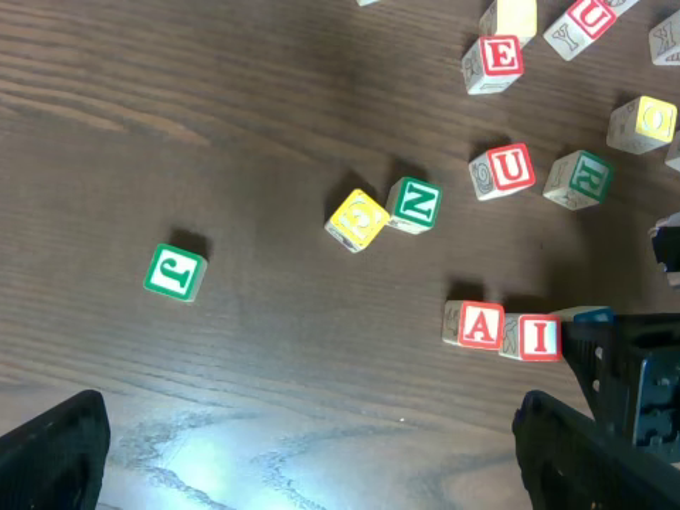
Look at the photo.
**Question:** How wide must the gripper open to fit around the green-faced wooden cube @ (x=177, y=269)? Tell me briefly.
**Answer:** Somewhere near 3.3 cm.

